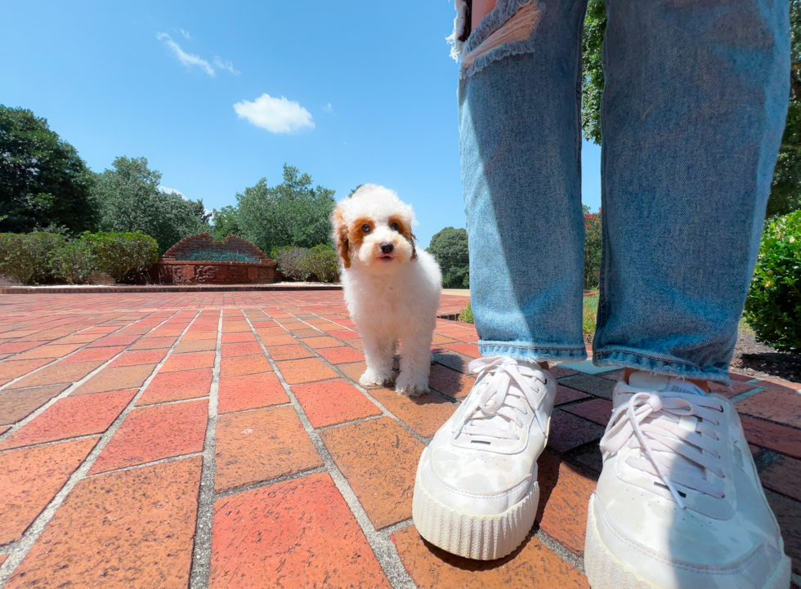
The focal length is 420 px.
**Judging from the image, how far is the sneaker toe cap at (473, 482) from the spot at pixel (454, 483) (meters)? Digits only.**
0.015

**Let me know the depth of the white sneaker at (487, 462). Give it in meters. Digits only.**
0.354

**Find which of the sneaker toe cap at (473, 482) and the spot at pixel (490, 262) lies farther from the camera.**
spot at pixel (490, 262)

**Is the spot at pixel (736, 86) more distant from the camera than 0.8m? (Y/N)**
N.

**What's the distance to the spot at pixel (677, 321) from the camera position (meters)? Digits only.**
0.371

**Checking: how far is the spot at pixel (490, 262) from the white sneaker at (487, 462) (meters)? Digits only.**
0.207

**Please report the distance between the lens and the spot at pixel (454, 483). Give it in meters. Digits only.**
0.335

